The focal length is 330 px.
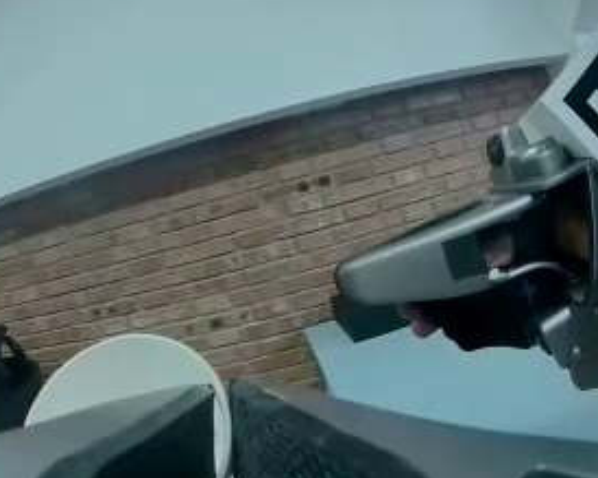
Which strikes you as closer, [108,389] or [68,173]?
[108,389]

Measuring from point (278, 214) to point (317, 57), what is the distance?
48.6 cm

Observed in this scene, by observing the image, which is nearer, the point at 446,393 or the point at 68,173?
the point at 446,393

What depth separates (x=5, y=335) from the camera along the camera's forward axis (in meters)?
0.72

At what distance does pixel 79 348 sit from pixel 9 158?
0.69 metres

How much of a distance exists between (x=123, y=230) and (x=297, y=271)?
0.58 meters

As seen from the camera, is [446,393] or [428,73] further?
[428,73]

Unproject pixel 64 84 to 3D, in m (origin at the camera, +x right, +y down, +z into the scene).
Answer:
(-0.699, -0.483, 0.785)

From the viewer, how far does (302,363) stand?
1.07m

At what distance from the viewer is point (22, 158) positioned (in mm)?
776

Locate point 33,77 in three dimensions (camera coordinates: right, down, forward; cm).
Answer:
(-81.9, -52.3, 76.4)

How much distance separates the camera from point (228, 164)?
100.1 cm

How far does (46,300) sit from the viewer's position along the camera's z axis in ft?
3.04

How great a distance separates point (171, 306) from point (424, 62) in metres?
1.10

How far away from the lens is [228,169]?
1.00 meters

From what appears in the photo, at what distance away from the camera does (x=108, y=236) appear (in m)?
0.95

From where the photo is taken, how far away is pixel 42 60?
764 mm

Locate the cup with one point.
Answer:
(132, 387)
